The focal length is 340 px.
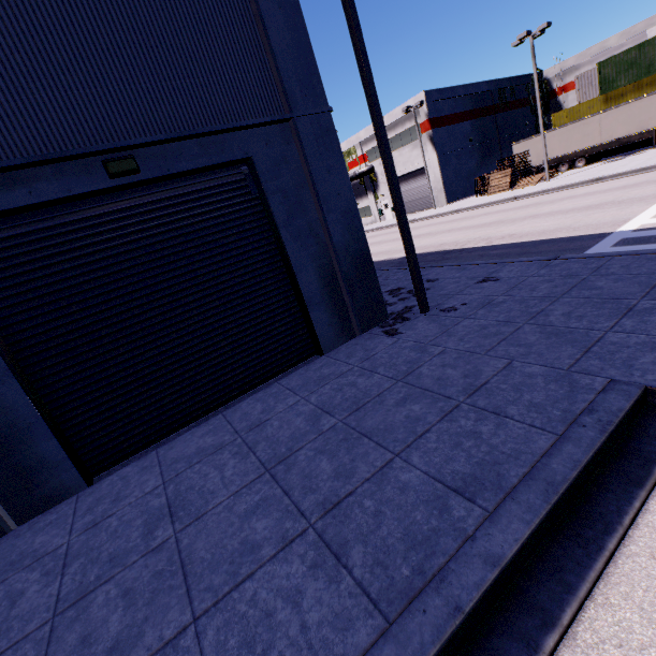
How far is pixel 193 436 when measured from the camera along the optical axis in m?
6.26

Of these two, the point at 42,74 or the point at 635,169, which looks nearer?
the point at 42,74

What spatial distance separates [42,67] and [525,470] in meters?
8.26

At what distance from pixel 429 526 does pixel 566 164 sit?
35.6 m

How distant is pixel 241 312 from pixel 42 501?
4.51m

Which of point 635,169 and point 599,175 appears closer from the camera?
point 635,169

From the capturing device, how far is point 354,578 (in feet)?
9.68

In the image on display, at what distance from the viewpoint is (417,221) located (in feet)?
105

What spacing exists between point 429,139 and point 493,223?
69.7 feet

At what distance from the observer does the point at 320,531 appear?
3495mm

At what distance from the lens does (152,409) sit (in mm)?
6637

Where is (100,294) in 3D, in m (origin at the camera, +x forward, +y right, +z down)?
(6.01, -3.96, -0.58)

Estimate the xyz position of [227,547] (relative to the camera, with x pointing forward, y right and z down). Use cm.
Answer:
(370, -108, 234)

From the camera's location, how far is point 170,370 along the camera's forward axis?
6.72 meters

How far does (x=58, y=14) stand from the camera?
5.10 meters

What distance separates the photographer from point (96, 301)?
599 centimetres

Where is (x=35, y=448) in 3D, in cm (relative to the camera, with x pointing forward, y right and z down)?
(551, -463, 190)

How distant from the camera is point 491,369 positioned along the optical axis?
5.18m

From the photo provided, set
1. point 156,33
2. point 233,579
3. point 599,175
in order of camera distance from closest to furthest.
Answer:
point 233,579, point 156,33, point 599,175

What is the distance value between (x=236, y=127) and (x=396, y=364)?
17.3 feet

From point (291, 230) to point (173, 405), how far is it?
430 centimetres

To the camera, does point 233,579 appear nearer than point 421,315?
Yes

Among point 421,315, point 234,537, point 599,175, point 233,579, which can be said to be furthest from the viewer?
point 599,175
